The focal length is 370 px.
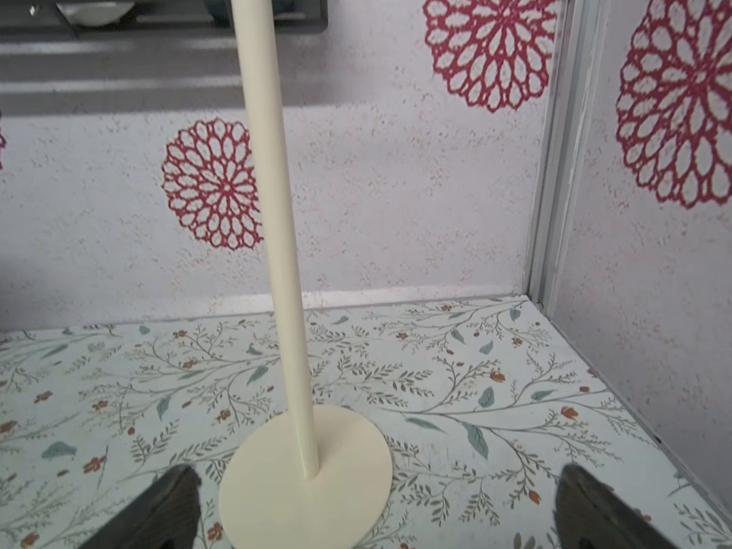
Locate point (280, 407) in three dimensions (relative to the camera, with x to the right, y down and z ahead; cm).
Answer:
(-8.8, 12.9, 38.7)

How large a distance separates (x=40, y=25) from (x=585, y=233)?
614 mm

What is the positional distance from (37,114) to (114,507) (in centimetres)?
45.9

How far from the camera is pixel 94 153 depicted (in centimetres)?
50.6

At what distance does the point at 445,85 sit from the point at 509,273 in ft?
0.949

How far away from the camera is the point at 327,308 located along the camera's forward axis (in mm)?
573

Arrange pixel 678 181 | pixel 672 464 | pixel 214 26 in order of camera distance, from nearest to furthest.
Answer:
1. pixel 672 464
2. pixel 678 181
3. pixel 214 26

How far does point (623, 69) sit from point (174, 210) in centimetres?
58.4

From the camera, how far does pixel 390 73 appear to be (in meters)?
0.487

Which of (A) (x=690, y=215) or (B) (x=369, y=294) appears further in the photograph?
(B) (x=369, y=294)

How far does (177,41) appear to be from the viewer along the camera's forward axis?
0.457 meters

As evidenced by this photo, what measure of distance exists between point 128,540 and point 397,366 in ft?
1.229

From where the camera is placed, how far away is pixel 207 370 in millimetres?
445

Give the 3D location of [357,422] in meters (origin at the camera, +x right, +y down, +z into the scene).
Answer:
(-0.007, 0.134, 0.359)

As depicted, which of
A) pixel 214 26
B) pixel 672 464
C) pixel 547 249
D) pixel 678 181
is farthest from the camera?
pixel 547 249

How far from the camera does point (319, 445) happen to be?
0.340 m

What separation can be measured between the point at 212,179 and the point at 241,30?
38.0cm

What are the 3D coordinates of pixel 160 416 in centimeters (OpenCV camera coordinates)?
(-21.0, 13.6, 38.5)

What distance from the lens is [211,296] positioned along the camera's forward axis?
1.950 ft

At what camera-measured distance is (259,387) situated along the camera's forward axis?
0.414m

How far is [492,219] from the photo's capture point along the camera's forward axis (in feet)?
1.876

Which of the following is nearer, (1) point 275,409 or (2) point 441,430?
(2) point 441,430
